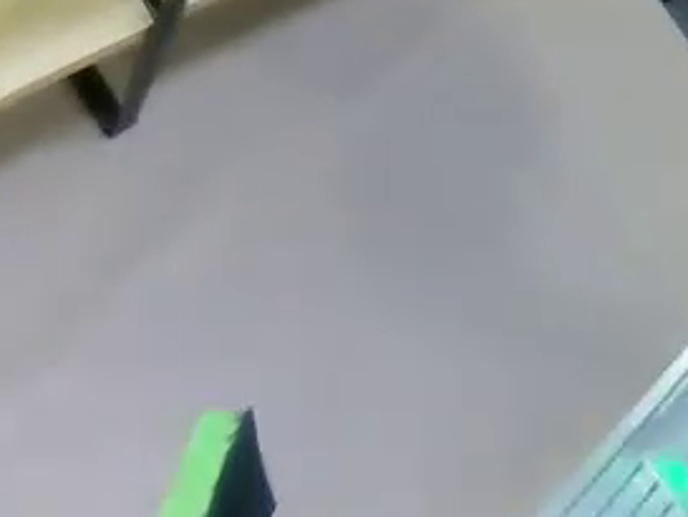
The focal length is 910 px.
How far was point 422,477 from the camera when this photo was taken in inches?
26.84

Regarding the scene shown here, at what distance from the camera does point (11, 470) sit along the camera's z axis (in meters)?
0.570

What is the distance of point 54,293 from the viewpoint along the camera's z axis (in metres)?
0.616

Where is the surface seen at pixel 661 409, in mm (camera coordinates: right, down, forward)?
(347, 173, 964)

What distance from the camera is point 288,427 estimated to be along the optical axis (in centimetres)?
65.5

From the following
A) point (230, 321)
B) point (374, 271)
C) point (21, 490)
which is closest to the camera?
point (21, 490)

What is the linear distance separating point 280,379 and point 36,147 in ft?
0.798

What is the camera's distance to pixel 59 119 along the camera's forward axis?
0.650 meters

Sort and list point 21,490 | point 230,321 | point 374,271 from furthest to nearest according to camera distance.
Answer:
point 374,271 → point 230,321 → point 21,490

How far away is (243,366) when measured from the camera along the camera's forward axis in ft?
2.153

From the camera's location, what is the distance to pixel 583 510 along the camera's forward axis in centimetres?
88.6

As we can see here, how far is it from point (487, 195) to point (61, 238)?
361mm

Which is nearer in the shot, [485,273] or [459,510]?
[459,510]

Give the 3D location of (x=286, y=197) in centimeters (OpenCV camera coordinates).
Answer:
(-4.5, -4.6, 70.7)

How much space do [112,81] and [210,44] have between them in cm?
9.0

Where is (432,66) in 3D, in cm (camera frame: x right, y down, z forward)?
(7.7, -17.1, 80.2)

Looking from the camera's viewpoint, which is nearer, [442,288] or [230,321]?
[230,321]

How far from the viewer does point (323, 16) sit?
77.0 centimetres

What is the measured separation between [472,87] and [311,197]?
0.661 ft

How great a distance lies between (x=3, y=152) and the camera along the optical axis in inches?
24.66

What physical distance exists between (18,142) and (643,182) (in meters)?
0.577

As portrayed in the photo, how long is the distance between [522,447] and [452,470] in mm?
68

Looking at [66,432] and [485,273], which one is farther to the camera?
[485,273]
